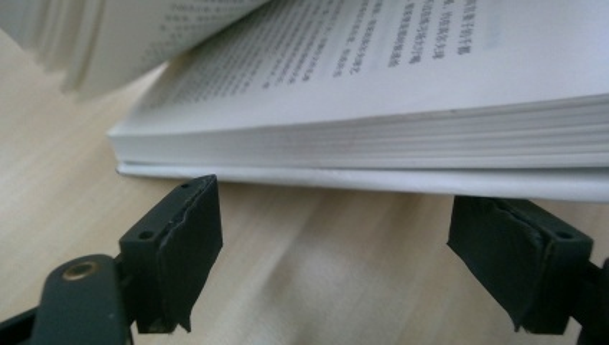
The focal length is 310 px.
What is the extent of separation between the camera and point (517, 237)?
0.064m

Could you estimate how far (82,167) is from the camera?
0.175m

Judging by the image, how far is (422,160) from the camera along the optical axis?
0.237 ft

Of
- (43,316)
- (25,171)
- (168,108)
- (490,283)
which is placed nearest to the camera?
(43,316)

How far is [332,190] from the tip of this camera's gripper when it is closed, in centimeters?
3.0

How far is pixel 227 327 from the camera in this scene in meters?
0.123

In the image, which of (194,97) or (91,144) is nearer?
(194,97)

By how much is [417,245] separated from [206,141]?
91 mm

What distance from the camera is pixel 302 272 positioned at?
128mm

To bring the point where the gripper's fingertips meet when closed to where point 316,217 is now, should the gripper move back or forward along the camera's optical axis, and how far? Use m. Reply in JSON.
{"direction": "forward", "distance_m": 0.025}

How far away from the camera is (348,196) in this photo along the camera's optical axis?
0.141 meters

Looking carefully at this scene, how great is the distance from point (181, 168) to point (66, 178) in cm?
9.0

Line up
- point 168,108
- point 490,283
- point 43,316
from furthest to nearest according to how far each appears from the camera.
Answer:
1. point 168,108
2. point 490,283
3. point 43,316

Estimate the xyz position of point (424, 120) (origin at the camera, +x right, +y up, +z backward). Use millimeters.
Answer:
(26, 11, -68)

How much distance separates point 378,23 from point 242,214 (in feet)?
0.319

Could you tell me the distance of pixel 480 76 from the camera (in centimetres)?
6.5

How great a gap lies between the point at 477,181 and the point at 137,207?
15.2 cm

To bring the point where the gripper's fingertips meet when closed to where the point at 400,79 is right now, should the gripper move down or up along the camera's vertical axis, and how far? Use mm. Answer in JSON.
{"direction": "up", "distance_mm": 30}

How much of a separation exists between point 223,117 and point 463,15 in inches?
2.99

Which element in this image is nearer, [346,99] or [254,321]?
[346,99]

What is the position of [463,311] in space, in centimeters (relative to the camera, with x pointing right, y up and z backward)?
(5.7, -5.0, -11.2)

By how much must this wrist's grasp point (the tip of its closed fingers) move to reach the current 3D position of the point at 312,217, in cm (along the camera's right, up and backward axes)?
(-0.6, -1.3, -2.6)

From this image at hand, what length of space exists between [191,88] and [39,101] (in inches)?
6.21

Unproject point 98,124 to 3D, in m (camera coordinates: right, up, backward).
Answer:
(-0.129, 0.030, -0.193)

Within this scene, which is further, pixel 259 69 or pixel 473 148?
pixel 259 69

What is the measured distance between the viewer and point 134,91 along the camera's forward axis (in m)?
0.206

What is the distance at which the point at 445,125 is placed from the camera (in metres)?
0.066
